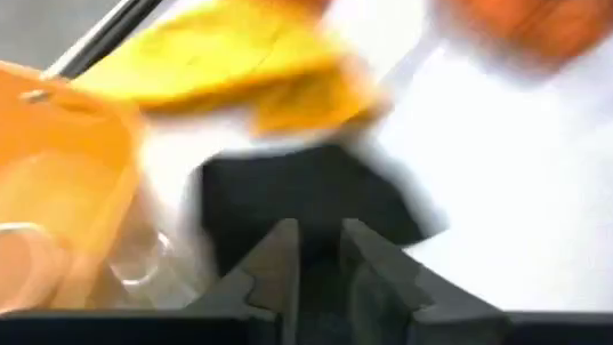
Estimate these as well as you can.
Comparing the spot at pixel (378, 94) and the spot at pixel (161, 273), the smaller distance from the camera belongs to the spot at pixel (161, 273).
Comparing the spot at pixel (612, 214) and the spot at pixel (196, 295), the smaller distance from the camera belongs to the spot at pixel (196, 295).
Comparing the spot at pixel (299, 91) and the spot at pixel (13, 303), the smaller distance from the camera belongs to the spot at pixel (13, 303).
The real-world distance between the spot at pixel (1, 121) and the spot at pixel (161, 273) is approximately 190mm.
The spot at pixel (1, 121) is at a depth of 302mm.
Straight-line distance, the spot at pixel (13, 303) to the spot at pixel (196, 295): 145mm.
